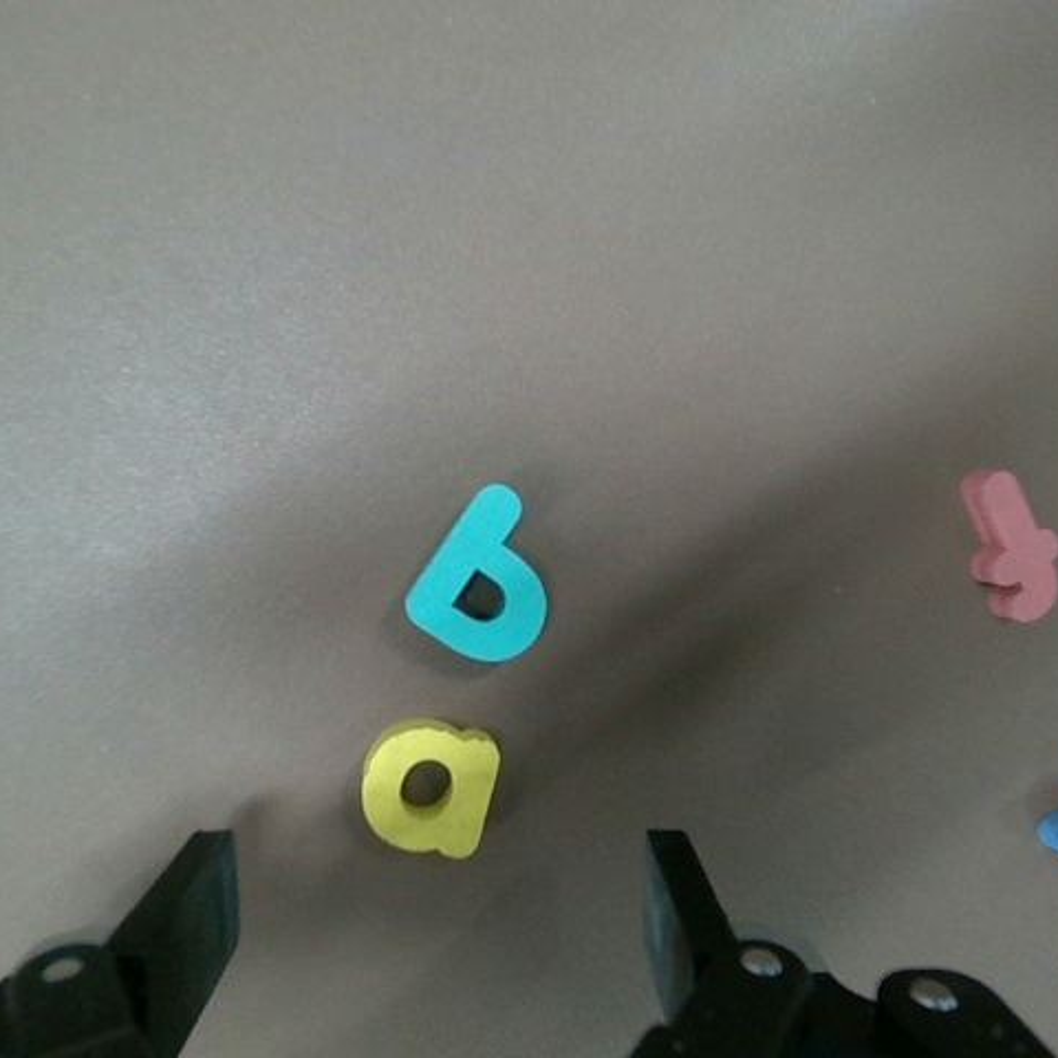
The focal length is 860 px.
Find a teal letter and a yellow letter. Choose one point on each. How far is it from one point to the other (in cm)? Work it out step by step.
Teal letter: pixel (474, 552), depth ≈ 16.6 cm
Yellow letter: pixel (446, 827), depth ≈ 16.8 cm
Difference in the image plane ≈ 5.4 cm
Depth difference = 16.8 - 16.6 = 0.2 cm
Total distance = sqrt(difference in the image plane^2 + depth difference^2) = sqrt(5.4^2 + 0.2^2) = 5.4 cm
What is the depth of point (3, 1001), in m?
0.11
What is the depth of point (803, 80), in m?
0.18
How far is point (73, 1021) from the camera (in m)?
0.10
